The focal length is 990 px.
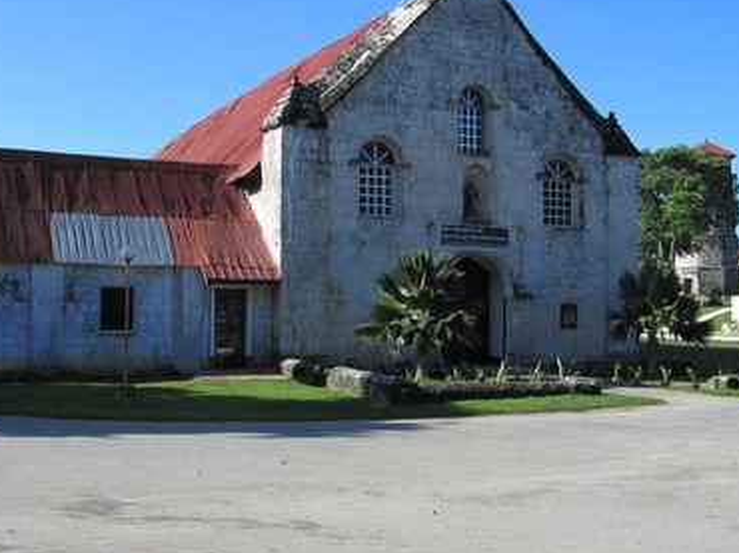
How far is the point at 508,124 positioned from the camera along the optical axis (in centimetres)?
2927

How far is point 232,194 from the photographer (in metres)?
28.7

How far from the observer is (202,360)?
1017 inches

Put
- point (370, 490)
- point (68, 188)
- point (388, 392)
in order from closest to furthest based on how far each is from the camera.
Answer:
1. point (370, 490)
2. point (388, 392)
3. point (68, 188)

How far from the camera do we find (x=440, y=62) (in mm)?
28349

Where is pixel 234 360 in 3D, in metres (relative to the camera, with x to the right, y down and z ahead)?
(-3.61, 2.24, 26.41)

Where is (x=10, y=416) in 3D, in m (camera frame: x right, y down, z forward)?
(-6.08, 2.37, 16.64)

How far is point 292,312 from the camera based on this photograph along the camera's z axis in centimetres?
2631

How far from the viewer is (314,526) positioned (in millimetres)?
8532

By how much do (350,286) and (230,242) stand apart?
3.47m

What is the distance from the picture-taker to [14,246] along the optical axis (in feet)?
80.0

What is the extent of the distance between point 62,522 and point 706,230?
7632 cm

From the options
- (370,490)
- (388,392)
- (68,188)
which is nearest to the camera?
(370,490)

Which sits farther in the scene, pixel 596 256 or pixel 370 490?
pixel 596 256

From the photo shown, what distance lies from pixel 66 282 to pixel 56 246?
946mm

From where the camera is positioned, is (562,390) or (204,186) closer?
(562,390)

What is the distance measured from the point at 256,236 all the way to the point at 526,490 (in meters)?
17.7

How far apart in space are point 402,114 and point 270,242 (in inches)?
203

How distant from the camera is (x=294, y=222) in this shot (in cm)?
2633

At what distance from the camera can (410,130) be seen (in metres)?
27.9

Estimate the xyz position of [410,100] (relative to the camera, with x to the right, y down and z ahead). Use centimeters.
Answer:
(114, -493, 2792)

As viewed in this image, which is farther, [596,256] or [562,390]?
[596,256]

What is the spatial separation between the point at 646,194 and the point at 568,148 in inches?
1999
